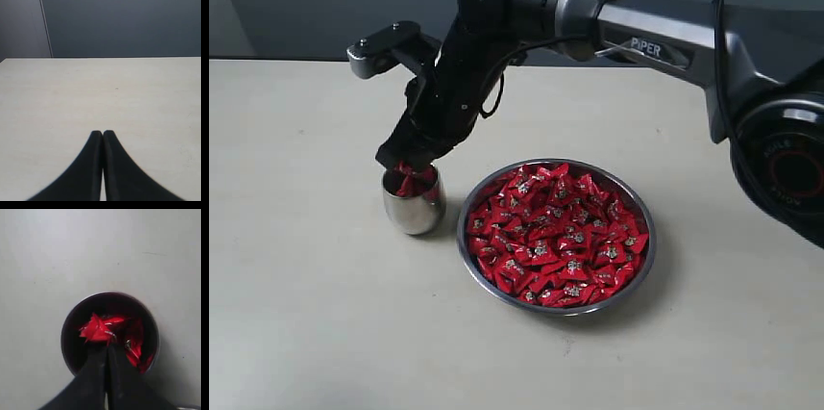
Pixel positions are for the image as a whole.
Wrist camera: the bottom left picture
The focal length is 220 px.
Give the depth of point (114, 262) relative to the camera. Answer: About 231 mm.
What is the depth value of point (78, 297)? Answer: About 234 mm.
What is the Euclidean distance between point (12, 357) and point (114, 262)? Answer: About 146 mm.
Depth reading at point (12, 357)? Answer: About 240 mm.
